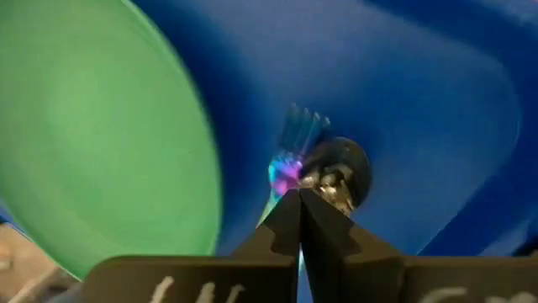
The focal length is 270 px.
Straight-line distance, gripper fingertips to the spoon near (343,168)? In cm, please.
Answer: 5.9 centimeters
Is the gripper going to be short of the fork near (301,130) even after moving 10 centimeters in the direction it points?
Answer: no
